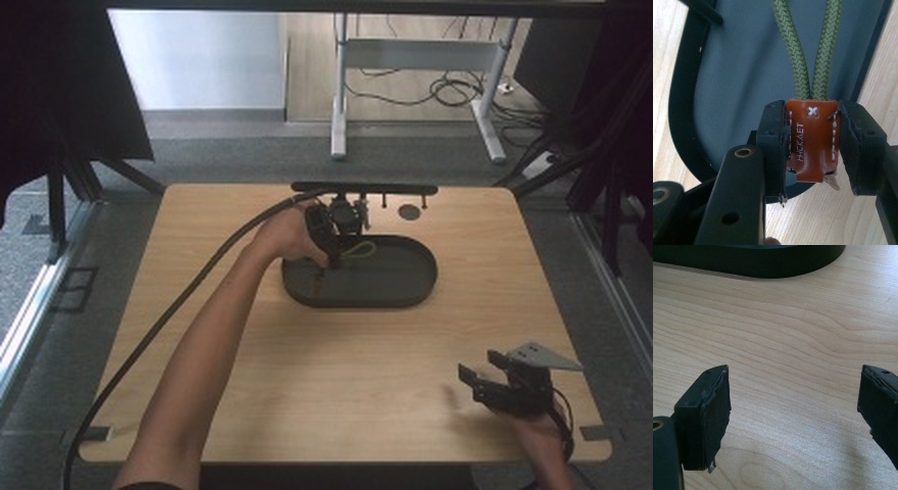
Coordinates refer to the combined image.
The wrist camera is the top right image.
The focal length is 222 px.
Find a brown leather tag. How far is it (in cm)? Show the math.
Position in the image: (812, 141)
Edge pixels: (813, 100), (813, 182)
Size in pixels = 182 - 100 = 82 px
Real size ≈ 3.9 cm
Distance = focal length * real size / size in pixels = 222 * 3.9 / 82 = 10.6 cm
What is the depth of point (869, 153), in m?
0.078
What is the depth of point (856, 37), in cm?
19.5
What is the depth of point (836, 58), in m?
0.200
